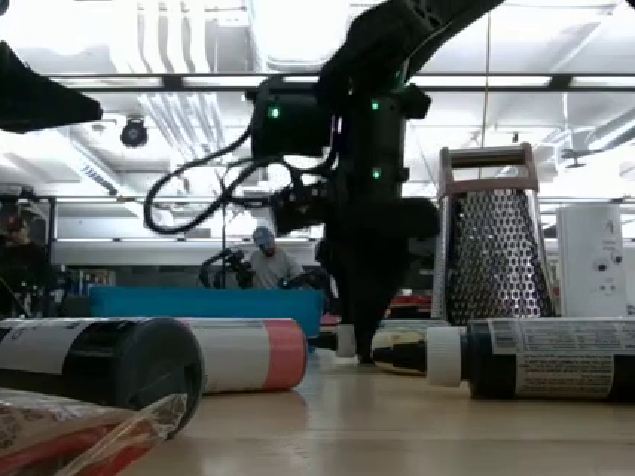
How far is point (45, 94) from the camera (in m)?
0.38
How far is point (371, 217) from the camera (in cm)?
32.2
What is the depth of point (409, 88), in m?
0.41
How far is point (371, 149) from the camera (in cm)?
39.6
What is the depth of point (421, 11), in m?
0.41
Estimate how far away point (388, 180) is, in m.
0.40
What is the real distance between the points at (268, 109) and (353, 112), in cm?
7.2
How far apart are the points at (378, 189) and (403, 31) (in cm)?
13.5
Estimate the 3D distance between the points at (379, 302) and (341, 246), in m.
0.06
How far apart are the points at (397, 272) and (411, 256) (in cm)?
1.9
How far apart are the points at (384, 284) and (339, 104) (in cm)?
16.7
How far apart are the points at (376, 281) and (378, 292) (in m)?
0.008
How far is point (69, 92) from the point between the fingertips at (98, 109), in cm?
3.6
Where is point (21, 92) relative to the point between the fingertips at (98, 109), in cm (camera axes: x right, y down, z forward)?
-4.3, 0.2, -4.6
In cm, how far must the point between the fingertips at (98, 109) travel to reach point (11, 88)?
7.0
